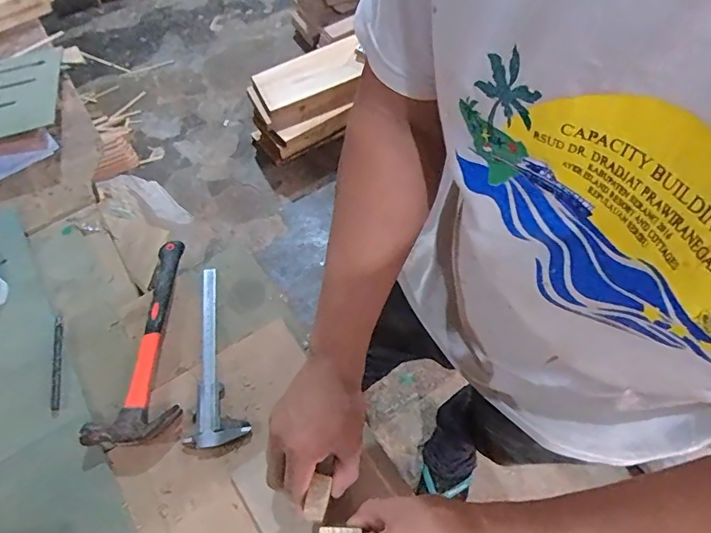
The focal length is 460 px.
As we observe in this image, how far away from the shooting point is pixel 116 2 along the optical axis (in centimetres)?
229.9

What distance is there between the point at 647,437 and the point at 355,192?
1.202 feet

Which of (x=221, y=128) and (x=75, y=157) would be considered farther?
(x=221, y=128)

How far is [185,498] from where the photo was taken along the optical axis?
472 millimetres

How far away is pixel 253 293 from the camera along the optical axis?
1.996 feet

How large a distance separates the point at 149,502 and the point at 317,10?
1823 millimetres

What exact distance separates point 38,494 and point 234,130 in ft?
5.065

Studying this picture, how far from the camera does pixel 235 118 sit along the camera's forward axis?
6.011ft

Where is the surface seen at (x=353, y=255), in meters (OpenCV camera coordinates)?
(-0.003, -0.010, 0.418)

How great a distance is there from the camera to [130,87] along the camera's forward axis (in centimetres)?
200.3

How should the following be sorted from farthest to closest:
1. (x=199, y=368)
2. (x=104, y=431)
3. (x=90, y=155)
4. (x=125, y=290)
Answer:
(x=90, y=155)
(x=125, y=290)
(x=199, y=368)
(x=104, y=431)

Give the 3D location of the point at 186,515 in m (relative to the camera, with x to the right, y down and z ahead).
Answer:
(-0.174, 0.256, 0.465)

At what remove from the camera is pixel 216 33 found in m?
2.129

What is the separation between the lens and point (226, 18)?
2183 mm

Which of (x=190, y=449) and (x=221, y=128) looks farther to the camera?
(x=221, y=128)

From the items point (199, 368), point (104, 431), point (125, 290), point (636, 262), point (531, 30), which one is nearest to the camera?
point (531, 30)

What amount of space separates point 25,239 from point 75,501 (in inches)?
15.45

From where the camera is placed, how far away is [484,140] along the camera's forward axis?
0.949 feet

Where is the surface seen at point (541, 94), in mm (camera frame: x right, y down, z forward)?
(87, -82, 228)

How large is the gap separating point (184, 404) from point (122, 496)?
107mm

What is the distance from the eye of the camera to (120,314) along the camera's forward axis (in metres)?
0.588

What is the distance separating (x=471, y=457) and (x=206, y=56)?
1.920 meters

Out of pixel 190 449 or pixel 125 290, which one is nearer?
pixel 190 449
